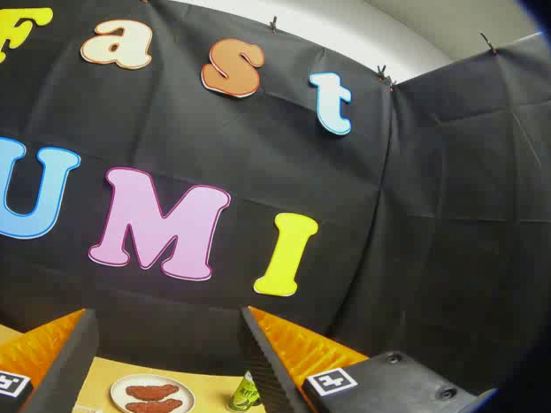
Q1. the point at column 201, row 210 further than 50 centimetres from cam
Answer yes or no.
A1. Yes.

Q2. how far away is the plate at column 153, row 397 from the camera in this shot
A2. Close to 49 centimetres.

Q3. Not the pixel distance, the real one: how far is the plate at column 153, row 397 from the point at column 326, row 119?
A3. Around 107 centimetres.

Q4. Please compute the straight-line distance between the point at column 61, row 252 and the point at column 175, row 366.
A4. The distance is about 54 centimetres.

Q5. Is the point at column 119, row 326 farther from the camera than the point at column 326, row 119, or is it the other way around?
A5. I think the point at column 326, row 119.

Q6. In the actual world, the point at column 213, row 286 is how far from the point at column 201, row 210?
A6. About 26 centimetres.

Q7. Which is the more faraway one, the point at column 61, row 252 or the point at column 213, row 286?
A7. The point at column 213, row 286 is deeper.

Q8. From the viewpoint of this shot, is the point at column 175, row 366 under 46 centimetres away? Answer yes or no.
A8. No.

